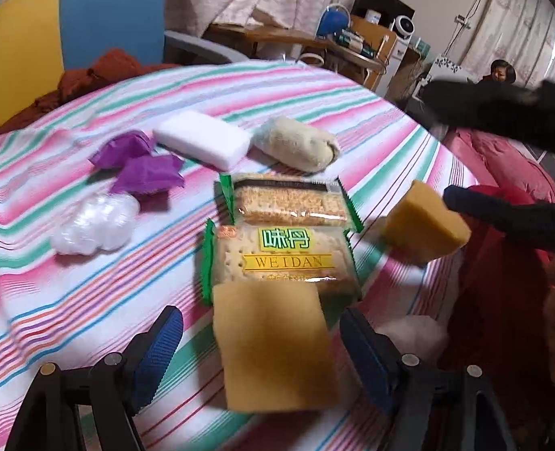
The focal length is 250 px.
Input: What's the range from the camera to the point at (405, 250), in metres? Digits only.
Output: 0.208
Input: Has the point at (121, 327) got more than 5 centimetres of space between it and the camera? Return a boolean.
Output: true
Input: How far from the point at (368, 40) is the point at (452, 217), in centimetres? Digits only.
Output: 203.4
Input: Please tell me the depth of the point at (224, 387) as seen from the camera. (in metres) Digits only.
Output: 0.113
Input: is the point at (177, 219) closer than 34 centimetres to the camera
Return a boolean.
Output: true
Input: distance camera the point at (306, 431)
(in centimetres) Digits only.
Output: 10.5
